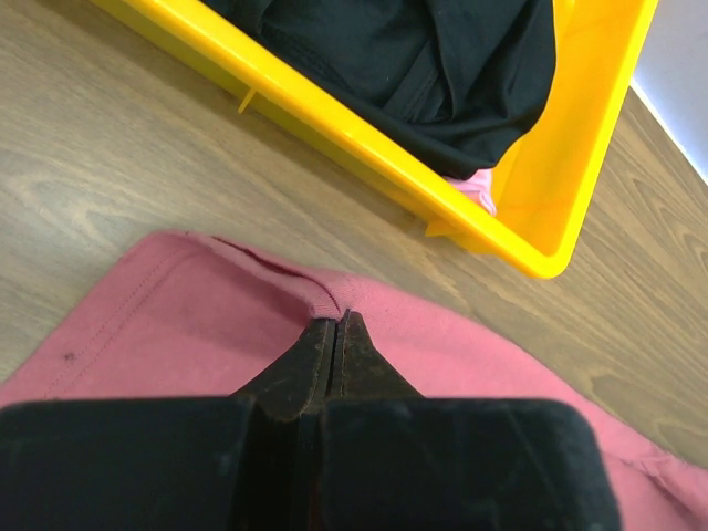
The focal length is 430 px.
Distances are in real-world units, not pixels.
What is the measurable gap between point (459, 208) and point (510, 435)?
0.182 m

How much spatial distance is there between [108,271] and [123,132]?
2.53 inches

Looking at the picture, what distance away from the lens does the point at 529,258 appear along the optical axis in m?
0.228

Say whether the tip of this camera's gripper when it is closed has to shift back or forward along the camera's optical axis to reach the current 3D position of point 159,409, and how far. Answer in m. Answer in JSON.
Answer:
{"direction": "back", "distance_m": 0.115}

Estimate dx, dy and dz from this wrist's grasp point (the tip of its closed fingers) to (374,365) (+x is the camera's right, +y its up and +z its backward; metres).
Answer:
(0.010, -0.004, 0.055)

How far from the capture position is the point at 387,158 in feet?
0.613

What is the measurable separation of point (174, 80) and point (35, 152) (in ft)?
0.224

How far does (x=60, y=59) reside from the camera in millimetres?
186

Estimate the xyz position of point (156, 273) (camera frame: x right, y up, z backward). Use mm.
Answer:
(-93, -1, -201)

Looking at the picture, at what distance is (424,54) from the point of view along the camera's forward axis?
0.672ft

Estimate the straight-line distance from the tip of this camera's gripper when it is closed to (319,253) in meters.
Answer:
0.096

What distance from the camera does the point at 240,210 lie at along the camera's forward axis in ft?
0.726

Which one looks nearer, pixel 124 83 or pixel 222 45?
pixel 222 45

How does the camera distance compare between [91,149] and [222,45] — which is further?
[91,149]

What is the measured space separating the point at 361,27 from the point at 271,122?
6.5 cm

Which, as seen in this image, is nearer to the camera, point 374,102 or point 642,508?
point 374,102

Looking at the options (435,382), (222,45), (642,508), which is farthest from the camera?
(642,508)

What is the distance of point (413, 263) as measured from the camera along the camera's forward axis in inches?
10.55

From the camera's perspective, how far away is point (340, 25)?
0.194 m

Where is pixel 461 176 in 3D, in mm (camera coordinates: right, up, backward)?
(54, 49, -222)

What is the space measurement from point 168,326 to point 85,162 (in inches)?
3.24

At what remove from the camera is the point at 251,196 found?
0.734ft

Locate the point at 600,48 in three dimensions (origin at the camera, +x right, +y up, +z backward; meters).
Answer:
(0.158, 0.145, -0.278)

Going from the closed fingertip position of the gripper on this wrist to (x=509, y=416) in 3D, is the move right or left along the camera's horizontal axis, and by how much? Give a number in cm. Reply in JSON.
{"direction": "right", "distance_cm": 1.8}

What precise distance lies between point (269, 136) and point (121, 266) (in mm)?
97

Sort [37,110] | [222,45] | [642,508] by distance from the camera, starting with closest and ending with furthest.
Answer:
[222,45], [37,110], [642,508]

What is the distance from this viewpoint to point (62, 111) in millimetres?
187
